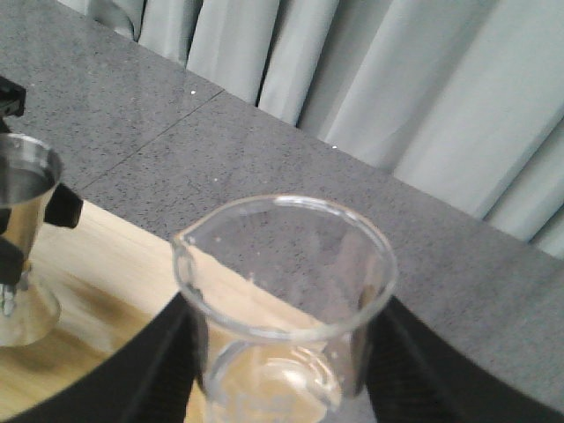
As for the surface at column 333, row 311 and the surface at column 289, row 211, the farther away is the surface at column 333, row 311.
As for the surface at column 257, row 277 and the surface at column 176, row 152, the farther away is the surface at column 176, row 152.
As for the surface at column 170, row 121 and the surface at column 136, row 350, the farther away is the surface at column 170, row 121.
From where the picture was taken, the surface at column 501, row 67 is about 503 mm away.
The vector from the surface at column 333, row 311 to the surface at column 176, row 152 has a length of 397 mm.
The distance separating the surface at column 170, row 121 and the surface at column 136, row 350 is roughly 487 mm.
